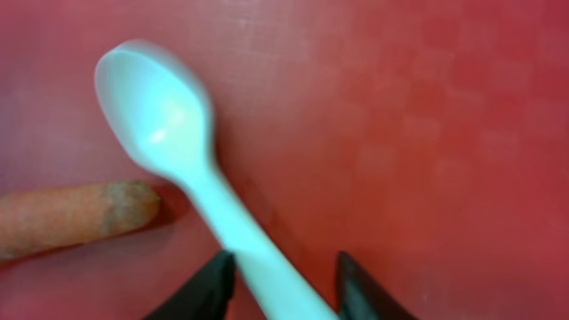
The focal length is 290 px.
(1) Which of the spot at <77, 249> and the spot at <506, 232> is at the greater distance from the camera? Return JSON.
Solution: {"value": "spot at <77, 249>"}
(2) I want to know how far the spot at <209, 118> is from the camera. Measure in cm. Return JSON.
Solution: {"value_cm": 10.7}
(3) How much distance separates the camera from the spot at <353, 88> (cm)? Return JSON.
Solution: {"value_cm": 10.8}
